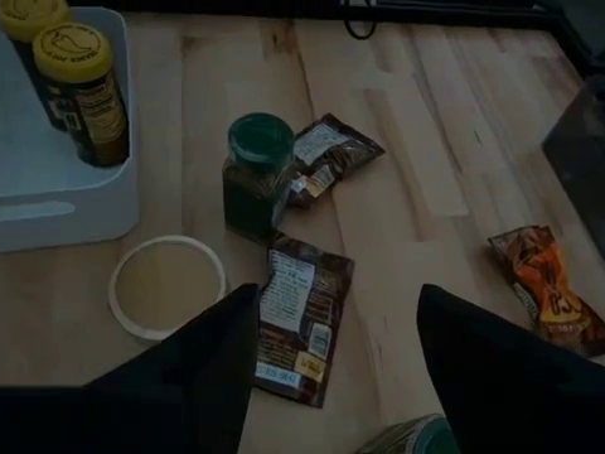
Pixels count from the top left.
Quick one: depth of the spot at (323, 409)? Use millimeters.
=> ~293 mm
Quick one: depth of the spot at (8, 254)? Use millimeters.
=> ~320 mm
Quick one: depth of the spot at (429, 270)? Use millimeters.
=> ~365 mm
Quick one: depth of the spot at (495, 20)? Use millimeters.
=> ~586 mm
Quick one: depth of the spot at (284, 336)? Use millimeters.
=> ~302 mm
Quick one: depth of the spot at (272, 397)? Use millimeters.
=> ~293 mm
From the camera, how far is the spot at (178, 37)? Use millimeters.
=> ~480 mm
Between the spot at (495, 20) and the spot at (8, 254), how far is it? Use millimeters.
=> ~656 mm
